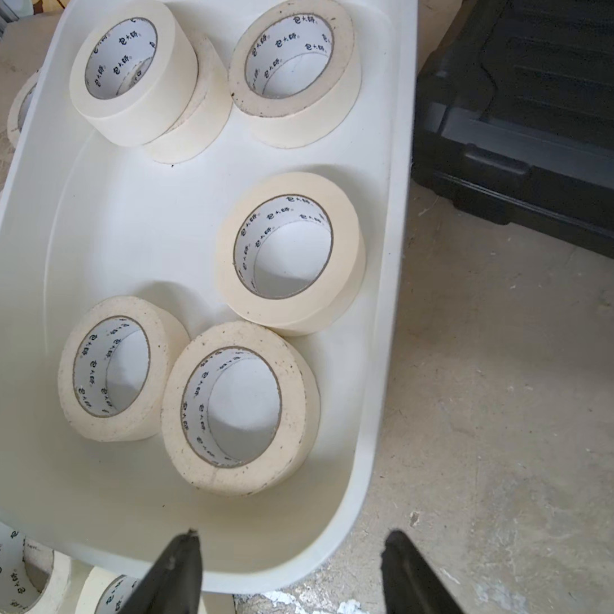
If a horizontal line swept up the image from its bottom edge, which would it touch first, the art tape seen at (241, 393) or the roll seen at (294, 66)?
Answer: The art tape.
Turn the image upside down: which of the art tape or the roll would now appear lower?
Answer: The roll.
